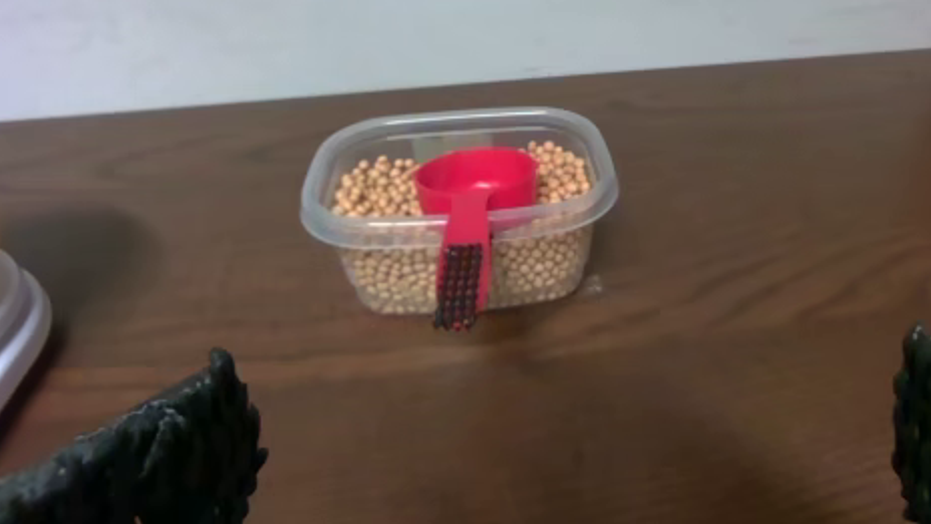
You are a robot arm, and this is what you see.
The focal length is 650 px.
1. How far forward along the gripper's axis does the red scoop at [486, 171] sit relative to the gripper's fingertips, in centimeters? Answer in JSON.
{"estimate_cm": 26.1}
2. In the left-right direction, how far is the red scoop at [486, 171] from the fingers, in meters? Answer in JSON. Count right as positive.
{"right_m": -0.041}
